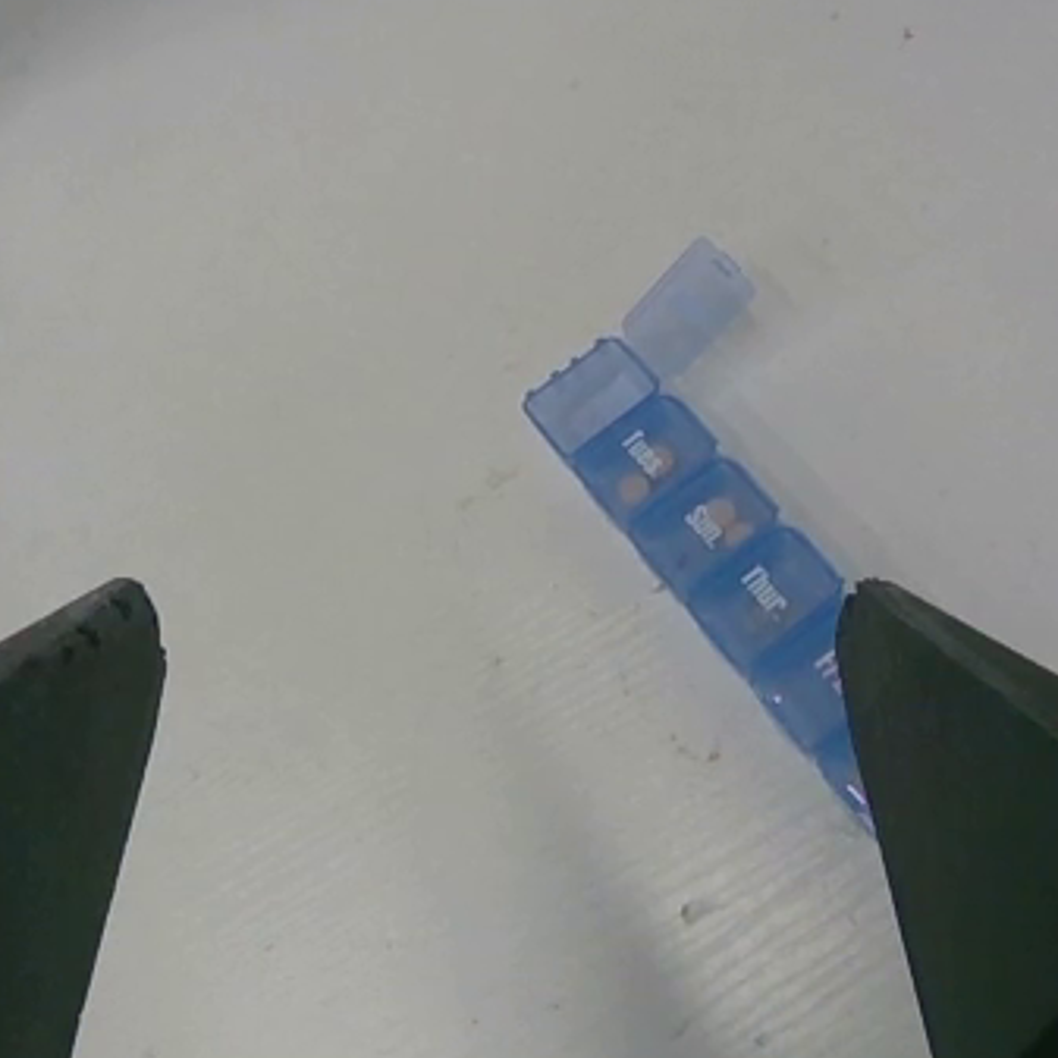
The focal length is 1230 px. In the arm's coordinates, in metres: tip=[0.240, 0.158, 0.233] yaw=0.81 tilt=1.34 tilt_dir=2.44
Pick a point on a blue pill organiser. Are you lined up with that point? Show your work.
Blue pill organiser: at (755, 585)
Where the gripper would land if it went straight down: (714, 852)
Gap right in the image ≈ 0.019 m
Gap up in the image ≈ 0.069 m
Image right, in the arm's axes = (cos(yaw), sin(yaw)) = (cos(0.81), sin(0.81)) = (0.689, 0.724)
Image up, in the arm's axes = (-sin(yaw), cos(yaw)) = (-0.724, 0.689)
Move = gap right · image right + gap up · image up = 0.019 · (0.689, 0.724) + 0.069 · (-0.724, 0.689) = (-0.037, 0.061) m
Target = tip + move = (0.240, 0.158) + (-0.037, 0.061) = (0.203, 0.219) m
Distance to move = √((-0.037)² + 0.061²) = 0.071 m
Lined up (within 0.02 m)? 0.071 ≥ 0.02, so no
